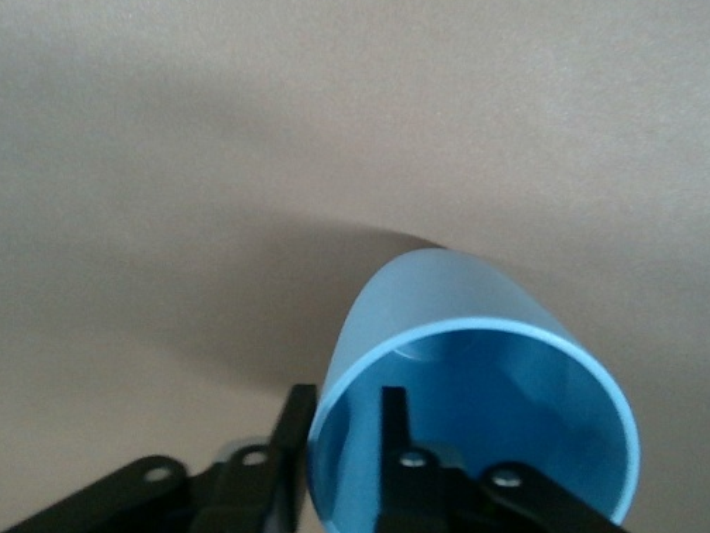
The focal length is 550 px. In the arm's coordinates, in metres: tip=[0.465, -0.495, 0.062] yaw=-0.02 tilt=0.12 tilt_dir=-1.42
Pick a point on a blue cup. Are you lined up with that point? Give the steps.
Blue cup: pixel (469, 382)
Spot straight below the gripper: (347, 439)
Gap right in the image ~ 0.044 m
Gap up in the image ~ -0.005 m, ignoring height (the point only appears above the landing spot because of the viewpoint)
Image right, in the arm's axes = (cos(yaw), sin(yaw)) = (cos(-0.02), sin(-0.02)) = (1.000, -0.020)
Image up, in the arm's axes = (-sin(yaw), cos(yaw)) = (0.020, 1.000)
Move = gap right * image right + gap up * image up = 0.044 * (1.000, -0.020) + (-0.005) * (0.020, 1.000) = (0.044, -0.006) m
Target = tip + move = (0.465, -0.495) + (0.044, -0.006) = (0.509, -0.501) m
Distance to move = sqrt(0.044**2 + (-0.006)**2) = 0.044 m
Lined up (within 0.02 m)? 0.044 >= 0.02, so no
